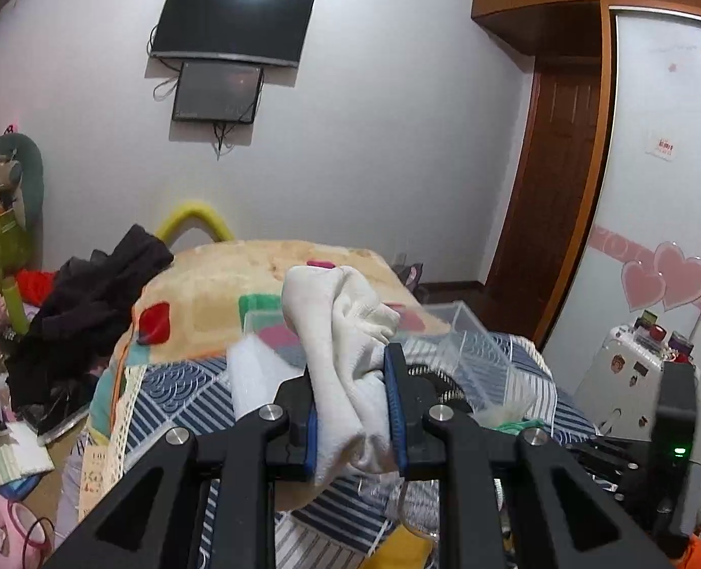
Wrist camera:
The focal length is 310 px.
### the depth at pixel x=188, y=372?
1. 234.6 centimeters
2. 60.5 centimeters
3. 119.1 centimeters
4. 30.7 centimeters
4

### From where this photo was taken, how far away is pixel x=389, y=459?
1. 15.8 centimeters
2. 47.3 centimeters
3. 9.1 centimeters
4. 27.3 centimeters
3

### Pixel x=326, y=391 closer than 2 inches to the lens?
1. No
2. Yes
1

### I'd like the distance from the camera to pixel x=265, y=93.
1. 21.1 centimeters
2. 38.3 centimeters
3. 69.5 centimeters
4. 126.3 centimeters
4

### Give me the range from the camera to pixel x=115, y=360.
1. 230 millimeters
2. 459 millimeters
2

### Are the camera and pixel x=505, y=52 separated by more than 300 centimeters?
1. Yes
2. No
2

